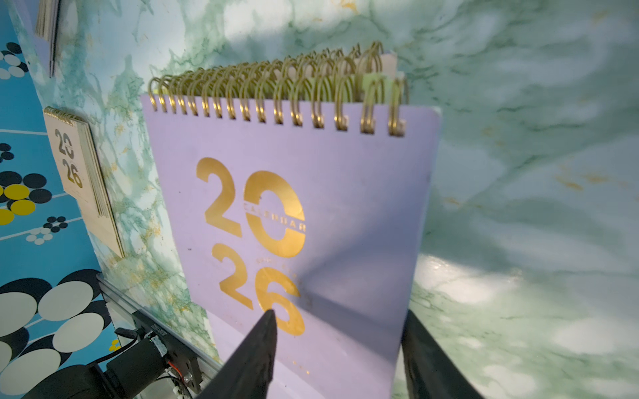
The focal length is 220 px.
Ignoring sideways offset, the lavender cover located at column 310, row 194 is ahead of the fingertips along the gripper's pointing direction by 0.7 cm.
